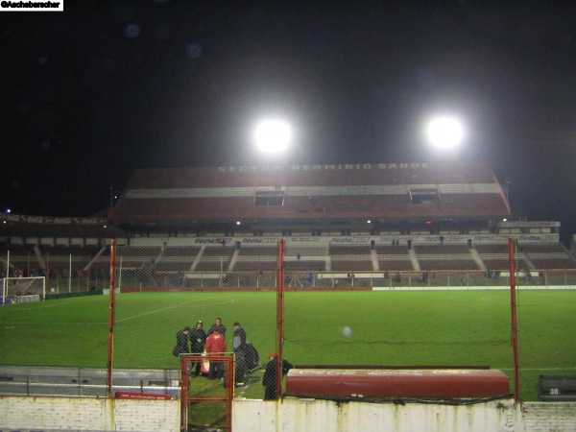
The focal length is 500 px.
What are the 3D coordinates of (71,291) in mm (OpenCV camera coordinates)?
(-15059, 5242, 34531)

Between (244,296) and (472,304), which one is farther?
(244,296)

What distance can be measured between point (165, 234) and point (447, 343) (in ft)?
143

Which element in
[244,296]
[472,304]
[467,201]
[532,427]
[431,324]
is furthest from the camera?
[467,201]

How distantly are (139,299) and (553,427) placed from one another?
27.9 meters

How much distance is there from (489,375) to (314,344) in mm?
7682

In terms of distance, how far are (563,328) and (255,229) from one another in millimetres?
39877

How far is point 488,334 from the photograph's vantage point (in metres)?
15.6

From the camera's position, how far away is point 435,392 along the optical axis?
6.92m

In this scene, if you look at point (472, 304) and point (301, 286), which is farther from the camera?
point (301, 286)

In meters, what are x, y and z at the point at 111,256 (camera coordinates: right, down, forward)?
(-2.73, 0.63, 7.68)

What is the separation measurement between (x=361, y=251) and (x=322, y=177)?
1462cm

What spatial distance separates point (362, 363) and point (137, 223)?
4759 cm

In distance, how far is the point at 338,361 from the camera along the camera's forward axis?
11.8 m

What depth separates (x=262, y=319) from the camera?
66.2 feet

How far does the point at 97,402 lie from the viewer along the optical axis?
281 inches

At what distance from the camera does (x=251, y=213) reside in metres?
54.3

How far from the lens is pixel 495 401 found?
670 centimetres

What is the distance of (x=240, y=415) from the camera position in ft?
22.4

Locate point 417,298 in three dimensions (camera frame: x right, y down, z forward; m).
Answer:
(7.80, 4.96, 30.00)

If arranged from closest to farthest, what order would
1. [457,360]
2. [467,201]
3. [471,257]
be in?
[457,360], [471,257], [467,201]

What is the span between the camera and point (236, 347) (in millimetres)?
10102

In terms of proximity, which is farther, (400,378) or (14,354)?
(14,354)
